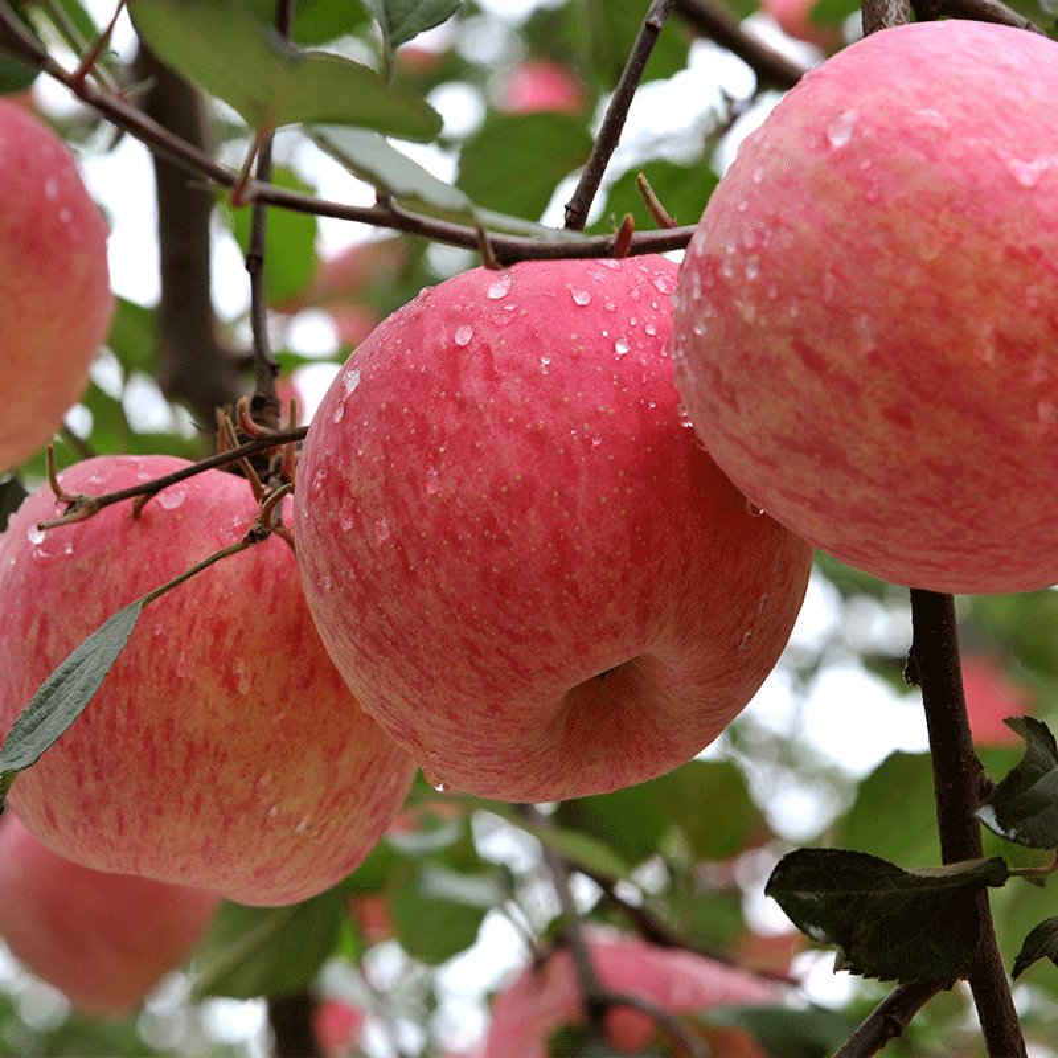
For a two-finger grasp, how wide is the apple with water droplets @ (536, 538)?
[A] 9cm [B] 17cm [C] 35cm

[A]

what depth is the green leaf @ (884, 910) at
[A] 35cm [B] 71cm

[A]

